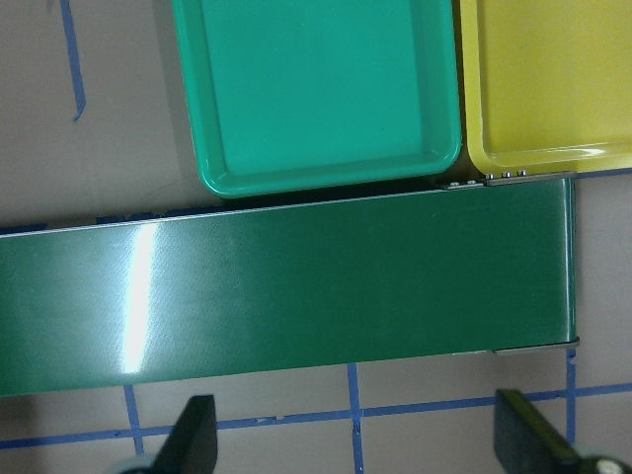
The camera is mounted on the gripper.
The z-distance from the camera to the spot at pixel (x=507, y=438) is 13.5 cm.
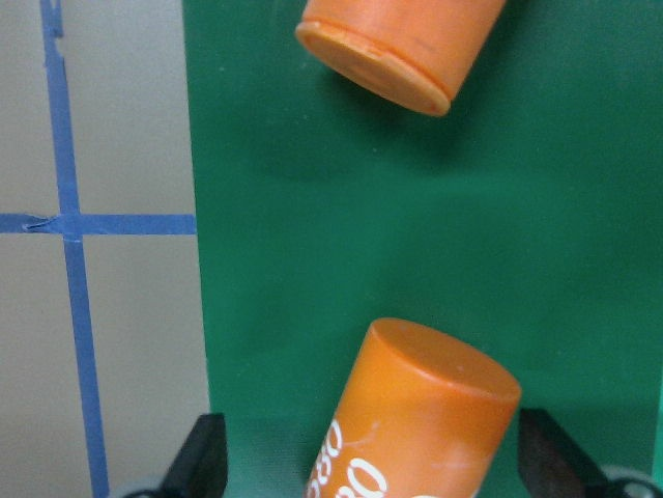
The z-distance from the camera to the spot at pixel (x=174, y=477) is 11.2 cm.
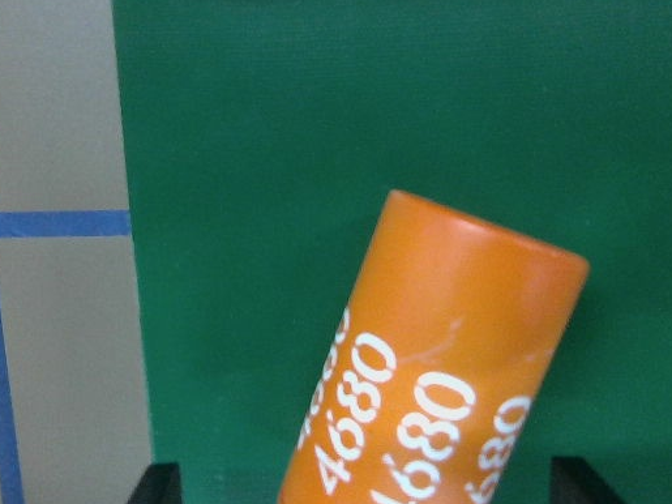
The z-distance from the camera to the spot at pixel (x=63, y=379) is 24.4 cm.
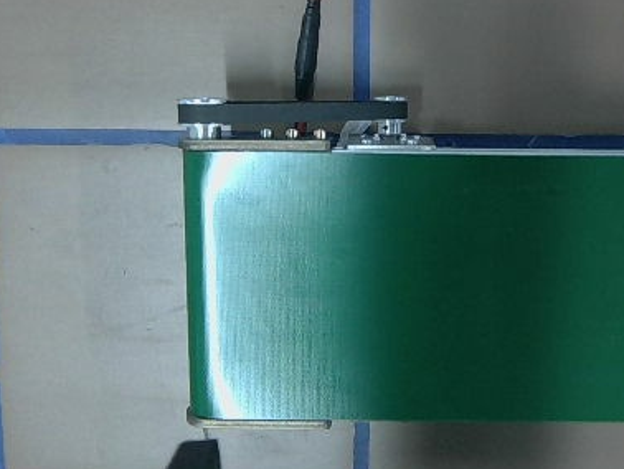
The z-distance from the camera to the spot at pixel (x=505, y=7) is 44.3 cm.
